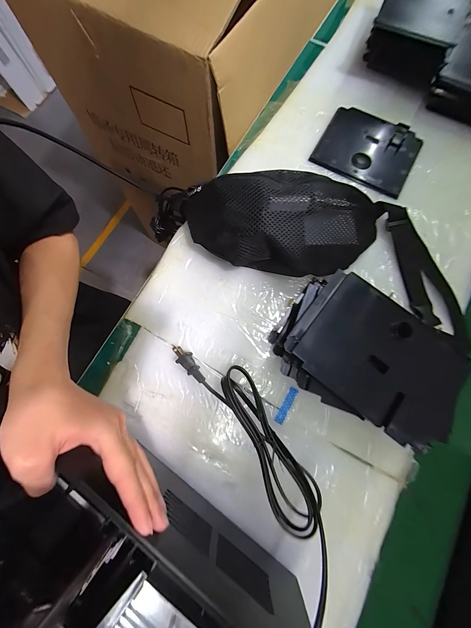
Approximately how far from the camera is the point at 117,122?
1.576ft

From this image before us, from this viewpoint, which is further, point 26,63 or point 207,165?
point 26,63

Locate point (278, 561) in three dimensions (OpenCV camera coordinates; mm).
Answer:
(48, 276, 268)

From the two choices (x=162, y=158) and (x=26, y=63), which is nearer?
(x=162, y=158)

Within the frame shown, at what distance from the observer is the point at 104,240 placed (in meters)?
1.160

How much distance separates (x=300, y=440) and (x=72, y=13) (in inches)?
26.50

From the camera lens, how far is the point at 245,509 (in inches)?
11.37

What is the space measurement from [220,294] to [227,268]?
4.2cm

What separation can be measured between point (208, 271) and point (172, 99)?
0.281 meters

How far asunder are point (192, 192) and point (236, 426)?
0.329 m

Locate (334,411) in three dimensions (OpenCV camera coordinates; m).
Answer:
(0.128, 0.126, 0.311)

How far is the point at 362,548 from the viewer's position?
0.284 metres

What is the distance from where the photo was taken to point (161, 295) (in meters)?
0.355

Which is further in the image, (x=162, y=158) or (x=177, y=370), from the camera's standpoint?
(x=162, y=158)

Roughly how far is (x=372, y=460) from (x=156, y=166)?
2.221 feet

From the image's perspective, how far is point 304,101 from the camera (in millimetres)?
428

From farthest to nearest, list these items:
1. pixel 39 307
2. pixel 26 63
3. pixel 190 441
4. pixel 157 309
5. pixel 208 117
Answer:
pixel 26 63 → pixel 208 117 → pixel 157 309 → pixel 190 441 → pixel 39 307

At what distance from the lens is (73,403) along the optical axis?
19.6 centimetres

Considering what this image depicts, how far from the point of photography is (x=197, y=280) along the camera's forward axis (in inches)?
14.16

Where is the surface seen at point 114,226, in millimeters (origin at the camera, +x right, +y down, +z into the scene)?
(-577, -415, 1145)

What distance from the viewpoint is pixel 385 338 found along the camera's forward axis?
0.263 m

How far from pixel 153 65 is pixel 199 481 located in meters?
0.570

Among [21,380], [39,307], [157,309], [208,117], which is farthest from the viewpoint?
[208,117]
